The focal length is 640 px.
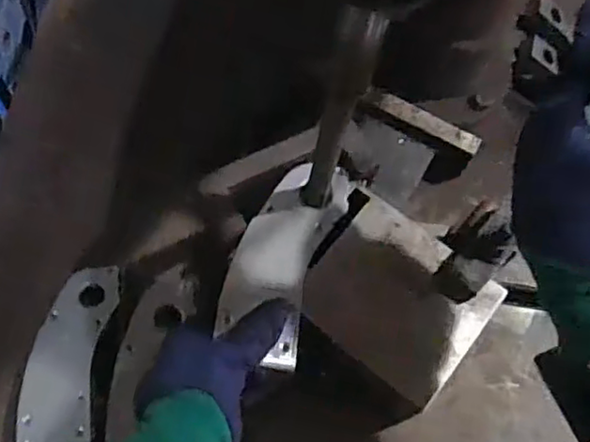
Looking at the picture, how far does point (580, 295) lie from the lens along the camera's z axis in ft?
1.05

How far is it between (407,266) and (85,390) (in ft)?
0.97

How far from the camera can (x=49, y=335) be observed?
55.9 cm

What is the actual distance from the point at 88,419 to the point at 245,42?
38.1 centimetres

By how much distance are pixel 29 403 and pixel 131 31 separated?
42.0 centimetres

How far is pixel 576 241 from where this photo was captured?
1.046 feet

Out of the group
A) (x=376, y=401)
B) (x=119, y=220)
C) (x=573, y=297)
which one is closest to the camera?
(x=573, y=297)

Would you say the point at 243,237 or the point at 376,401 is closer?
the point at 243,237

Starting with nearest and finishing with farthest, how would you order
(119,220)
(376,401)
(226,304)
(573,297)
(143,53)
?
(573,297), (226,304), (376,401), (119,220), (143,53)

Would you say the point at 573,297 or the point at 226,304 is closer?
the point at 573,297

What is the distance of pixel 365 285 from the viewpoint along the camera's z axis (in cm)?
49.7

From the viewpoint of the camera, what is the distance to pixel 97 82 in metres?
0.69

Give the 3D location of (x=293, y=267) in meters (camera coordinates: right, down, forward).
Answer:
(-0.002, 0.036, 0.482)

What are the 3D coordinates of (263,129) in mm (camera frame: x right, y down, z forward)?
(-32, -92, 644)

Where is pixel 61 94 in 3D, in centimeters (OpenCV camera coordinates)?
(-25.1, -13.6, 67.2)

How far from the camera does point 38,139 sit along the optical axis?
2.160 ft

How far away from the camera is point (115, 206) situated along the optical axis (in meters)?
0.64

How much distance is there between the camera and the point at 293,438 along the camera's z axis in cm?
55.4

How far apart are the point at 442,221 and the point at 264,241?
21.1 cm

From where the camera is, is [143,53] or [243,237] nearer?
[243,237]

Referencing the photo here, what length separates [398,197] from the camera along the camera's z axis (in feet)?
1.92

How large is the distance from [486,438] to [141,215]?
0.38m

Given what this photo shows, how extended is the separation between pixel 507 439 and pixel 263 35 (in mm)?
429
